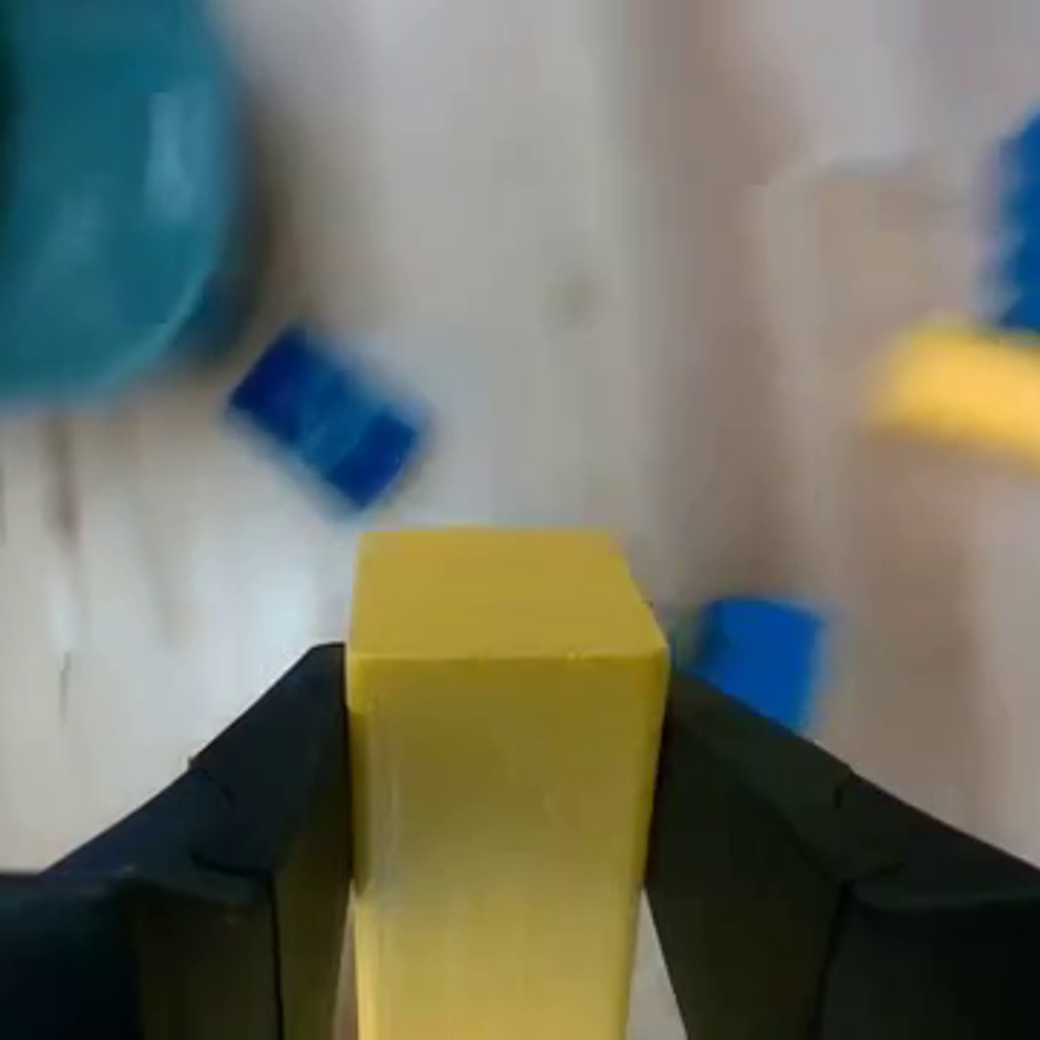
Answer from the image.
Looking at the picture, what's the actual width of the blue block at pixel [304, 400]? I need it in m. 0.027 m
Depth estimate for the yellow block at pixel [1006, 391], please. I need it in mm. 236 mm
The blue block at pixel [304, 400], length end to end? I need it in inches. 1.9 in
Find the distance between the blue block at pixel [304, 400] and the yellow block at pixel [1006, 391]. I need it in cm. 18.1 cm
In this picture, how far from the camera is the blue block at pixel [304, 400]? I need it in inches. 10.0 in
